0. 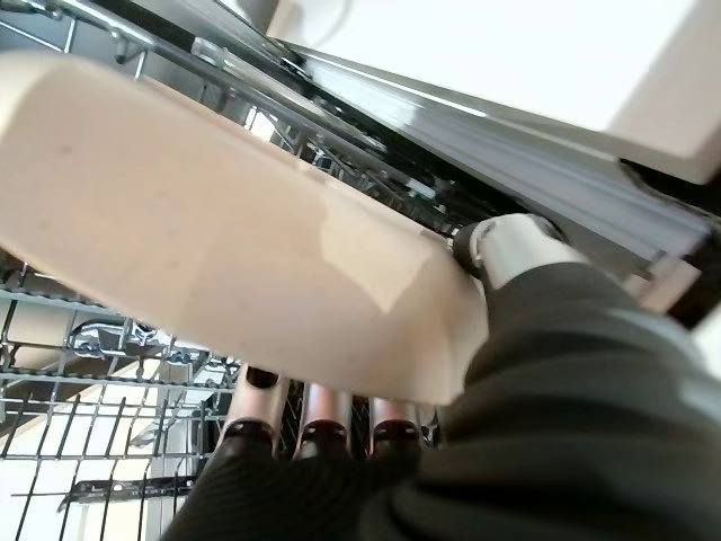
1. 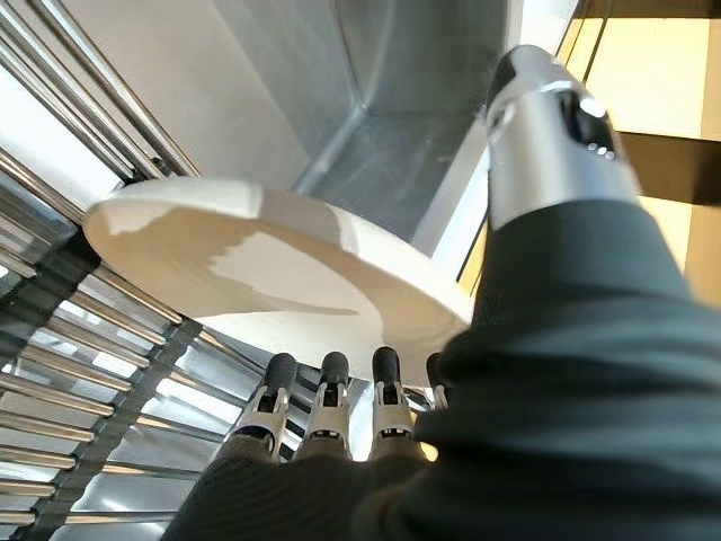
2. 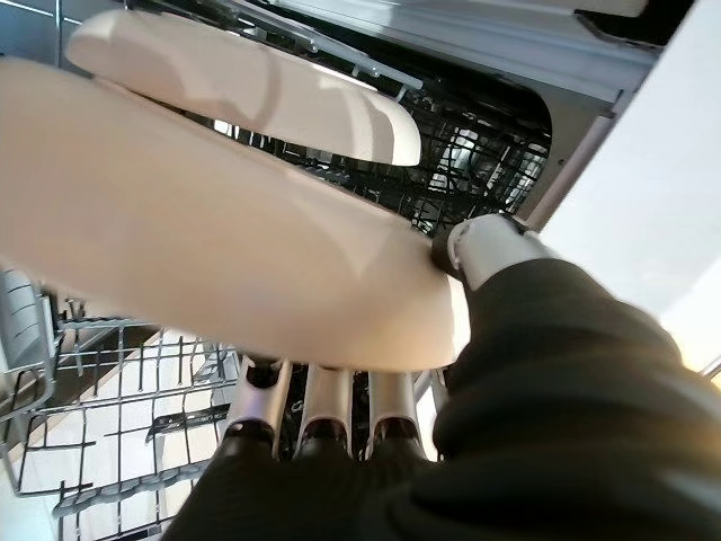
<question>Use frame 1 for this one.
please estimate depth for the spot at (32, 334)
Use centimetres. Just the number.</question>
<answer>17.2</answer>
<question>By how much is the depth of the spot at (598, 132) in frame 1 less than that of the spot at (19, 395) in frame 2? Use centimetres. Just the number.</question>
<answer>25.0</answer>
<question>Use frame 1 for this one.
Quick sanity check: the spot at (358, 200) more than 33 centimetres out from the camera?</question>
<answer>Yes</answer>
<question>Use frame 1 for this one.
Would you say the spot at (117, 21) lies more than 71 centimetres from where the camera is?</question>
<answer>No</answer>
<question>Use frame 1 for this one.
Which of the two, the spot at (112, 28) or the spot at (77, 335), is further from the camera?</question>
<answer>spot at (112, 28)</answer>
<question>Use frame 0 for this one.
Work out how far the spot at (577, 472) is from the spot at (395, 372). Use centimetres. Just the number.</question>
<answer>5.1</answer>
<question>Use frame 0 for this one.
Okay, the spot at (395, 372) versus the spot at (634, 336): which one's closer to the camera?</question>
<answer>spot at (634, 336)</answer>
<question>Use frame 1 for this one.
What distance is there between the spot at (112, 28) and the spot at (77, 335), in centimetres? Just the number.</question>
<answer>28.0</answer>
